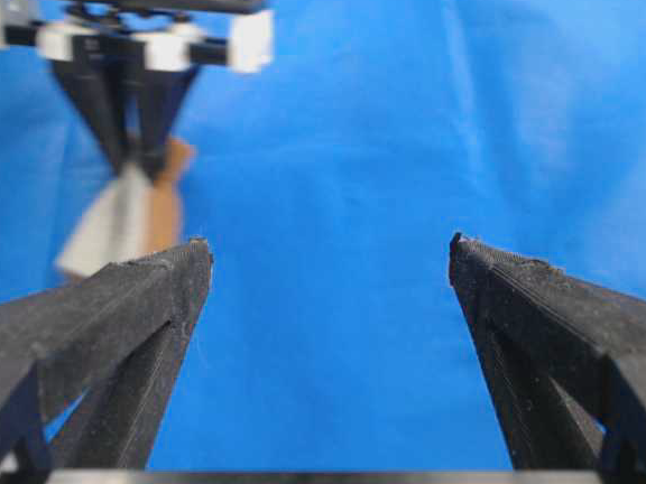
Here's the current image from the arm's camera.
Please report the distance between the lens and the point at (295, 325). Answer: Looks like 39.5 cm.
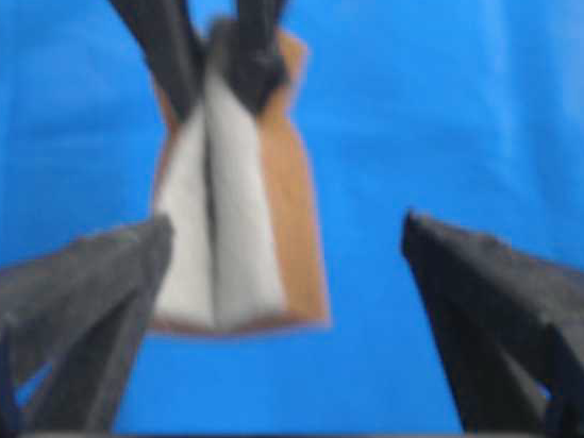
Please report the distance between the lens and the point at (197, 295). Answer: Looks like 16.8 cm.
